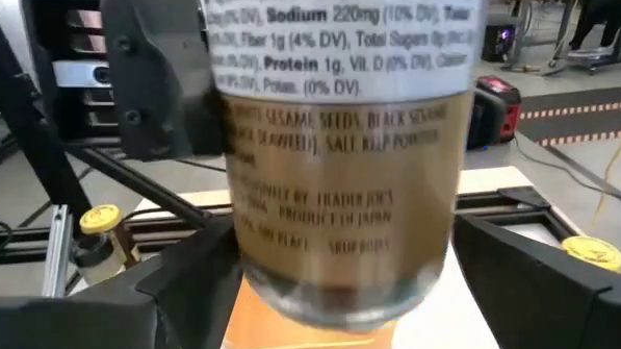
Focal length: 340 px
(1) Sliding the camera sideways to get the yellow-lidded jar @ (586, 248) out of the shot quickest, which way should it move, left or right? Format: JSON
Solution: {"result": "left"}
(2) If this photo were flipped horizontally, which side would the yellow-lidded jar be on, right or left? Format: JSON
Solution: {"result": "left"}
